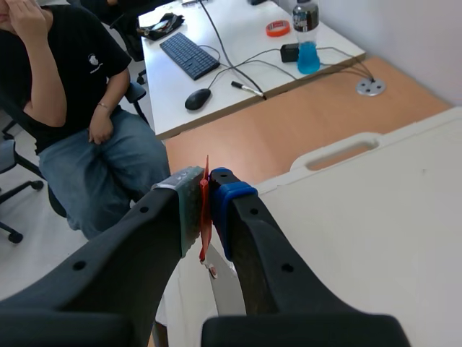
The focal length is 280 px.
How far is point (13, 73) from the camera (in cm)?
88.5
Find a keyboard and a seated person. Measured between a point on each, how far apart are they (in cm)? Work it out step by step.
Keyboard: pixel (189, 54), depth ~ 109.7 cm
Seated person: pixel (79, 116), depth ~ 108.5 cm
Difference across the image ~ 48.9 cm
Depth difference = 109.7 - 108.5 = 1.2 cm
Distance = sqrt(difference across the image**2 + depth difference**2) = sqrt(48.9**2 + 1.2**2) = 48.9 cm
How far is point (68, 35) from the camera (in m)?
0.951
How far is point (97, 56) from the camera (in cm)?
105.8
